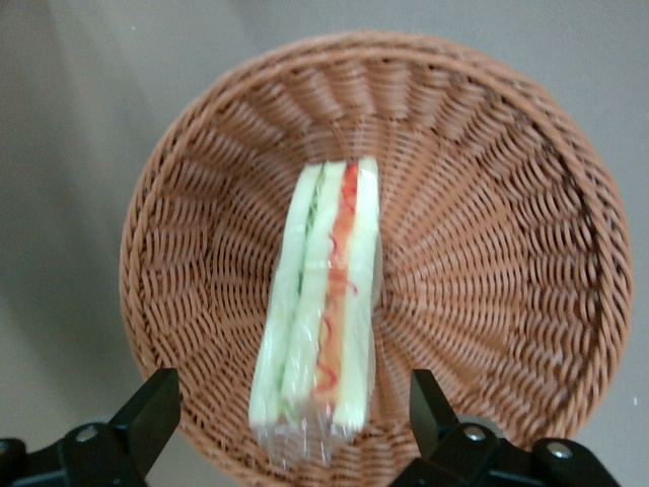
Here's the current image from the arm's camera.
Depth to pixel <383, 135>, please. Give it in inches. 9.8 inches.
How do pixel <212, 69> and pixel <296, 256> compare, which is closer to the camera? Pixel <296, 256>, by the look of it.
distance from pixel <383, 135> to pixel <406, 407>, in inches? That's roughly 7.4 inches.
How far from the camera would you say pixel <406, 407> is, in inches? Roughly 11.0 inches.
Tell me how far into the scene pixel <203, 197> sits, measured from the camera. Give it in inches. About 10.1 inches.
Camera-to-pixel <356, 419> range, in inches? Somewhere near 6.4 inches.
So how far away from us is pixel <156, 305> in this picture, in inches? Around 10.0 inches.
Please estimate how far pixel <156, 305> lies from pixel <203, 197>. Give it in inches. Roughly 3.0 inches in a straight line.
